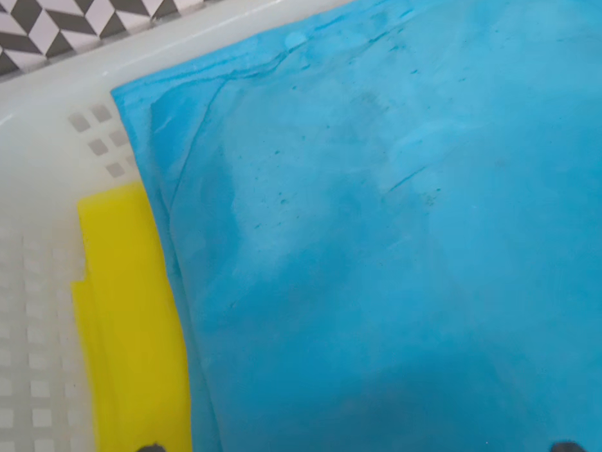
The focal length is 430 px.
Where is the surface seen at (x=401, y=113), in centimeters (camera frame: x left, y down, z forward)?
(-4.7, -4.9, 19.5)

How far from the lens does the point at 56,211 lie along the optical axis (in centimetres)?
30.8

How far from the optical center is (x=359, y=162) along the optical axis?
0.19 metres

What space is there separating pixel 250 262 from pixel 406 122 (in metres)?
0.09

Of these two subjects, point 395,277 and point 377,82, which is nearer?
point 395,277

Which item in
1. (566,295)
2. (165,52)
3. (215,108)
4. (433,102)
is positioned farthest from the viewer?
(165,52)

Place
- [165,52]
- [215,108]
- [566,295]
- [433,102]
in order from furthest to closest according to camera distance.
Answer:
[165,52] → [215,108] → [433,102] → [566,295]

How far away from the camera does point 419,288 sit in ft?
0.53

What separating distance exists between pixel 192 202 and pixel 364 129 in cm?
8.6

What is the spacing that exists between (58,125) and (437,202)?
28.9 centimetres

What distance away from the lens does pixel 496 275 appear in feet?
0.52

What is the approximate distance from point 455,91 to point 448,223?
0.06m

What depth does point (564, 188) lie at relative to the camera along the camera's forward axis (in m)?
0.17

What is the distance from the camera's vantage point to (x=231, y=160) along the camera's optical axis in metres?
0.21

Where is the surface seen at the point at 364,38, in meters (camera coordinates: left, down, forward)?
(-0.038, -0.103, 0.247)

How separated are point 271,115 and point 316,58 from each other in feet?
0.18

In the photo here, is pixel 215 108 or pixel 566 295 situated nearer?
pixel 566 295

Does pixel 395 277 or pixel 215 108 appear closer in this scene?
pixel 395 277

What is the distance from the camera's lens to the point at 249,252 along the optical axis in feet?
0.59

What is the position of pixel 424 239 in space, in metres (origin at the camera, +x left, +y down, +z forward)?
(-0.049, 0.005, 0.168)

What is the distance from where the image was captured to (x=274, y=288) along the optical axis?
175 millimetres

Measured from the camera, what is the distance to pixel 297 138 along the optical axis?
0.20 metres
